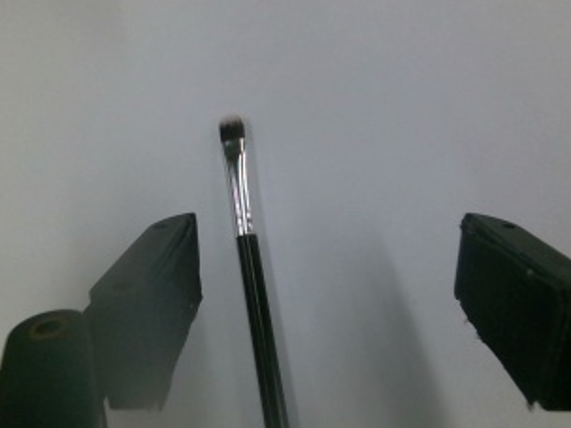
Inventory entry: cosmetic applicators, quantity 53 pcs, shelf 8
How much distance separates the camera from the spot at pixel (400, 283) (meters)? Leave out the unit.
0.144
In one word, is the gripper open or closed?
Open
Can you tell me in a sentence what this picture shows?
A slim brush with a black handle and a silver metal collar lies on a plain pale surface between two dark gripper fingers.
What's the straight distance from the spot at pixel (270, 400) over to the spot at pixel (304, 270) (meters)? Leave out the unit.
0.044
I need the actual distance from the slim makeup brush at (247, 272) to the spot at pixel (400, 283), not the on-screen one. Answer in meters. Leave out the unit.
0.054
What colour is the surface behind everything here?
The surface is a pale greyish white.
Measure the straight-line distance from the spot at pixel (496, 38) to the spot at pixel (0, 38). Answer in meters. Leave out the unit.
0.229
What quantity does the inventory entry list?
53 pcs
